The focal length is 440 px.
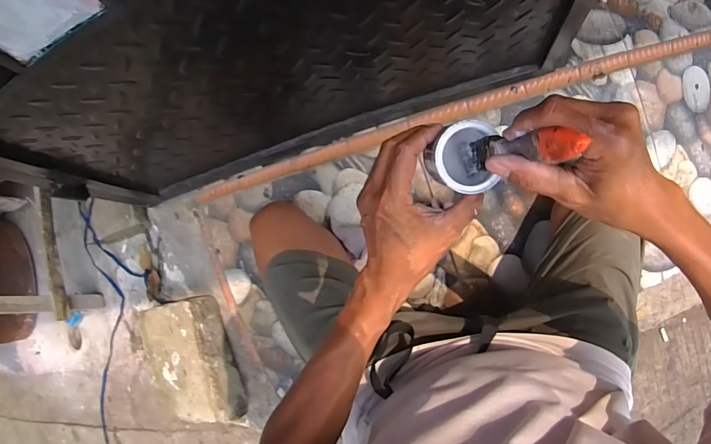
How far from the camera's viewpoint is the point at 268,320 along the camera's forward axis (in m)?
0.77

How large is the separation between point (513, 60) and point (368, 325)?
415 mm

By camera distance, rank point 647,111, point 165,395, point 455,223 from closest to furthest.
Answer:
point 455,223 → point 647,111 → point 165,395

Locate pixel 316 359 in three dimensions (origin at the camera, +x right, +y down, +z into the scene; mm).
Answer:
(-38, 122, 371)

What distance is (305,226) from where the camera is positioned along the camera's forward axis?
0.66m

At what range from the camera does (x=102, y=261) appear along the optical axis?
37.57 inches

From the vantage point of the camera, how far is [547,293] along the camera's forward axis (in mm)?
524

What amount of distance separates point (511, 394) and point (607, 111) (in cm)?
25.5

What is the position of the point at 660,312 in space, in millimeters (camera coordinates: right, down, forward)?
(546, 190, 647)

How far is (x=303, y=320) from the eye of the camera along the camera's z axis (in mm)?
570

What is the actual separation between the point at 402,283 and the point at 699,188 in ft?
2.07

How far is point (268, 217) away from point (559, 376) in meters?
0.46

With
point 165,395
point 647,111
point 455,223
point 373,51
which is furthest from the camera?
point 165,395

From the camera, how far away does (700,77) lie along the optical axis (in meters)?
0.57

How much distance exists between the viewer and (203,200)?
74.3 cm

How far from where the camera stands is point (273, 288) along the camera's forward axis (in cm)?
61.8

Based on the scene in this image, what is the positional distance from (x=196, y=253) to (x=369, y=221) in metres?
0.56

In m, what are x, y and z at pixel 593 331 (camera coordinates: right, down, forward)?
(0.281, 0.144, 0.463)

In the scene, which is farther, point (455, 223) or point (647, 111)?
point (647, 111)

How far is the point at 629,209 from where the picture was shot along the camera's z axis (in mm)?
223

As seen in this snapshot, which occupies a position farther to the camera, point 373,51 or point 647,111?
point 647,111

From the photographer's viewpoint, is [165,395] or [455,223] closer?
[455,223]

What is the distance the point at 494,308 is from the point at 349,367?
41.5 centimetres
